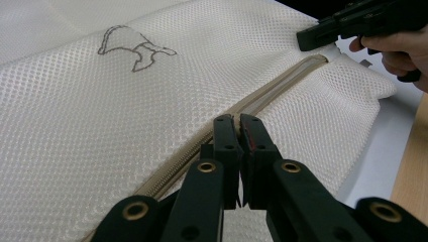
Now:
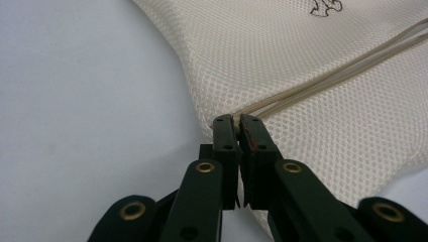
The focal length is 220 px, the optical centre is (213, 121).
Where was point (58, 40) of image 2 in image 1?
out of view
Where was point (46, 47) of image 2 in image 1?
out of view
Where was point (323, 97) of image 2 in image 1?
hidden
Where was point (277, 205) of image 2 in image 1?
on the gripper
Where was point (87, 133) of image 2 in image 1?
out of view
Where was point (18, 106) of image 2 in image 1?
out of view
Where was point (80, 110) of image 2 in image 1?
out of view
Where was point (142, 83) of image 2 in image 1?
out of view
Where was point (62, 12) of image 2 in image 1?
out of view
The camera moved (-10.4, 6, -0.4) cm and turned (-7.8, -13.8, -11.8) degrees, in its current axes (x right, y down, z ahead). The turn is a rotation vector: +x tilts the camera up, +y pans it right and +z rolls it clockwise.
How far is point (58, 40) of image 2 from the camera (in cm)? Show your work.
In image 1: out of view, so can't triangulate
Estimated depth ~ 19.1 cm
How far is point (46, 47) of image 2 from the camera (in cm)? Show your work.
In image 1: out of view, so can't triangulate
Estimated depth ~ 18.7 cm
